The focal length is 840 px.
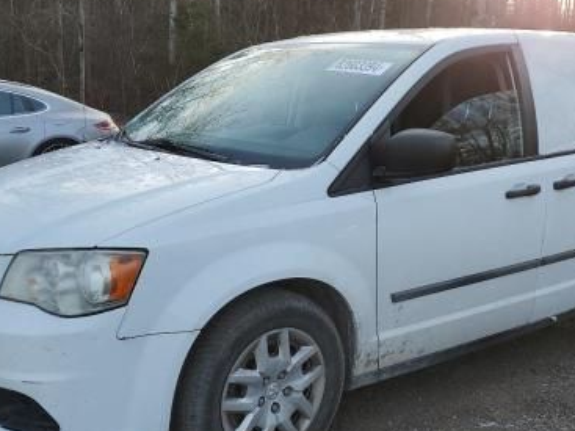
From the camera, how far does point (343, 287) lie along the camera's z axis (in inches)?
135

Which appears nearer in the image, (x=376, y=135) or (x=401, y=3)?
(x=376, y=135)

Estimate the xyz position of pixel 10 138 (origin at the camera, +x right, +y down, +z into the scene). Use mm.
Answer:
(-3139, -865, 9606)

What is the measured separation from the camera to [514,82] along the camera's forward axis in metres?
4.24

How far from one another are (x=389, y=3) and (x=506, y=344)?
78.5 feet

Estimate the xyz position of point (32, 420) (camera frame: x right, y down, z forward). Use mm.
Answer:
(-907, 730, 2965)

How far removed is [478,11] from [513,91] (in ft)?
46.6

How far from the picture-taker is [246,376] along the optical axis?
3204 mm

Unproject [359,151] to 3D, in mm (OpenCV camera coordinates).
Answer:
(306, -271, 3540)

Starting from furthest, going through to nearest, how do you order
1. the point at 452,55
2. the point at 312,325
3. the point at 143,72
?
1. the point at 143,72
2. the point at 452,55
3. the point at 312,325

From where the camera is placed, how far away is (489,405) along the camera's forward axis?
4.15 meters

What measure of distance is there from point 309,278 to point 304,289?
130mm

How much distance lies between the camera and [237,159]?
144 inches

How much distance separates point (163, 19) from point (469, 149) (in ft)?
67.8

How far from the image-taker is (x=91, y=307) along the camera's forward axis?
2893 mm

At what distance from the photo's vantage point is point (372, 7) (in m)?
26.8

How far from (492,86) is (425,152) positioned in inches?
37.4

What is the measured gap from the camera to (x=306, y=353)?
11.0 feet

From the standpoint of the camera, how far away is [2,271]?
9.79 feet

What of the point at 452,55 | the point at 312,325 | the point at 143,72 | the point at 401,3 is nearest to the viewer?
the point at 312,325

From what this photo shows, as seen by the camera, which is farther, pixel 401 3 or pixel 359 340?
pixel 401 3

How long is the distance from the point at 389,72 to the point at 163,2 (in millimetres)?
22226
